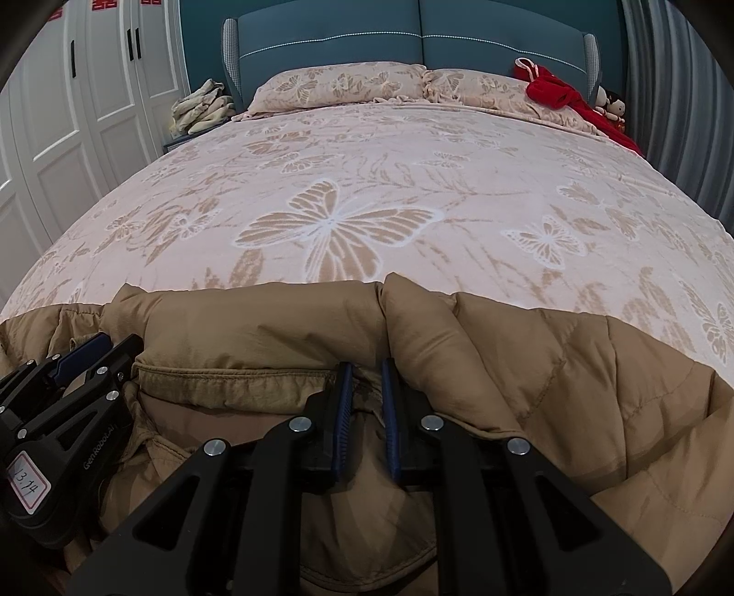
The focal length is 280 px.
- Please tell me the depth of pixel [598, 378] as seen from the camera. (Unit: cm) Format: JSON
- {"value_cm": 7.4}
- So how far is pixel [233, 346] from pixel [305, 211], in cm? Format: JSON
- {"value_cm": 14.8}
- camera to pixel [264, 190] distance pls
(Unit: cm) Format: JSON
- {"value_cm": 26.7}
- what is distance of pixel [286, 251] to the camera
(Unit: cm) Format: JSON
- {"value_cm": 18.4}
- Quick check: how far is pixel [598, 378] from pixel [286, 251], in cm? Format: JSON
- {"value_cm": 18.7}
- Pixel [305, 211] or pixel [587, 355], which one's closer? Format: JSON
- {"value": "pixel [587, 355]"}
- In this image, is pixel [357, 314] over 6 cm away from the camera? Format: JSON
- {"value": true}
